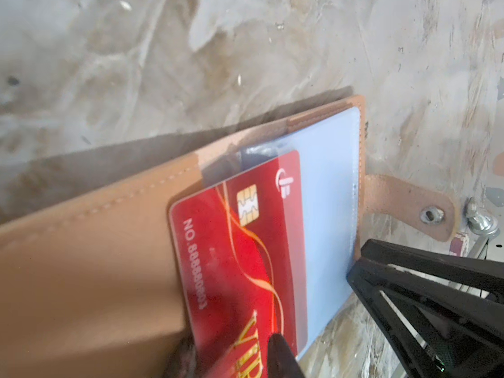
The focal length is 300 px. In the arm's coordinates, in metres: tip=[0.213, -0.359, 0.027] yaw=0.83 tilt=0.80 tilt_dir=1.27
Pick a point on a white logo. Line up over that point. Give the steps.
White logo: at (283, 182)
Where the gripper would land: (225, 346)
Offset right in the image ≈ 0.025 m
Offset up in the image ≈ 0.047 m
Image right, in the arm's axes = (cos(yaw), sin(yaw)) = (cos(0.83), sin(0.83)) = (0.675, 0.738)
Image up, in the arm's axes = (-sin(yaw), cos(yaw)) = (-0.738, 0.675)
Move = offset right × image right + offset up × image up = 0.025 × (0.675, 0.738) + 0.047 × (-0.738, 0.675) = (-0.018, 0.050) m
Target = tip + move = (0.213, -0.359) + (-0.018, 0.050) = (0.195, -0.309) m
Length of the move = √((-0.018)² + 0.050²) = 0.053 m
Already lined up (within 0.02 m)? 0.053 ≥ 0.02, so no
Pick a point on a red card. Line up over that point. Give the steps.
Red card: at (235, 224)
Where the gripper would land: (225, 346)
Offset right in the image ≈ 0.003 m
Offset up in the image ≈ 0.038 m
Image right, in the arm's axes = (cos(yaw), sin(yaw)) = (cos(0.83), sin(0.83)) = (0.675, 0.738)
Image up, in the arm's axes = (-sin(yaw), cos(yaw)) = (-0.738, 0.675)
Move = offset right × image right + offset up × image up = 0.003 × (0.675, 0.738) + 0.038 × (-0.738, 0.675) = (-0.026, 0.028) m
Target = tip + move = (0.213, -0.359) + (-0.026, 0.028) = (0.187, -0.331) m
Length of the move = √((-0.026)² + 0.028²) = 0.038 m
Already lined up (within 0.02 m)? 0.038 ≥ 0.02, so no
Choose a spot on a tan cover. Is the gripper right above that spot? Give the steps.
Tan cover: at (56, 295)
Where the gripper would land: (225, 346)
Offset right in the image ≈ -0.045 m
Offset up in the image ≈ 0.032 m
Image right, in the arm's axes = (cos(yaw), sin(yaw)) = (cos(0.83), sin(0.83)) = (0.675, 0.738)
Image up, in the arm's axes = (-sin(yaw), cos(yaw)) = (-0.738, 0.675)
Move = offset right × image right + offset up × image up = -0.045 × (0.675, 0.738) + 0.032 × (-0.738, 0.675) = (-0.054, -0.012) m
Target = tip + move = (0.213, -0.359) + (-0.054, -0.012) = (0.159, -0.371) m
Length of the move = √((-0.054)² + (-0.012)²) = 0.055 m
Lined up (within 0.02 m)? 0.055 ≥ 0.02, so no
